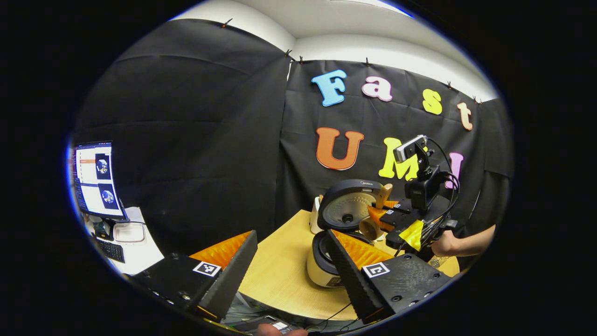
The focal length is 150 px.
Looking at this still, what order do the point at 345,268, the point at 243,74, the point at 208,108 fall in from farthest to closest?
1. the point at 243,74
2. the point at 208,108
3. the point at 345,268

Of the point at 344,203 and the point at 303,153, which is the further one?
the point at 303,153

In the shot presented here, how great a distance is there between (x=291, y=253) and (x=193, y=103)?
837 mm

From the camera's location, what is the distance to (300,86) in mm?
920

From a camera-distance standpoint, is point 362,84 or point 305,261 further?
point 362,84

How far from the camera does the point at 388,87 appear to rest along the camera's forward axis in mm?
732

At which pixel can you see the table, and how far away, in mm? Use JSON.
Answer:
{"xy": [280, 270], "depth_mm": 386}

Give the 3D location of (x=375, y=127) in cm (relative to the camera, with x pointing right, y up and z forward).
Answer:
(48.7, 31.3, 82.4)

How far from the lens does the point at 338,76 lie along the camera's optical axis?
2.721 feet

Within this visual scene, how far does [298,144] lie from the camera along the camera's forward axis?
38.14 inches

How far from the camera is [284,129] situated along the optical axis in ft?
3.182

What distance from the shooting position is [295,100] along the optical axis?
3.075 feet

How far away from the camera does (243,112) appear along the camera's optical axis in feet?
2.371

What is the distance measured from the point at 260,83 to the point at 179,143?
2.001 ft

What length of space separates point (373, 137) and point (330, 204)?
67.4 centimetres

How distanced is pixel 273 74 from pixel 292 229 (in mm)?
1074

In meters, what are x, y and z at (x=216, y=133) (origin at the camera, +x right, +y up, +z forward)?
(-0.404, 0.206, 0.634)

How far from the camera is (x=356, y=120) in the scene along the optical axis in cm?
85.4
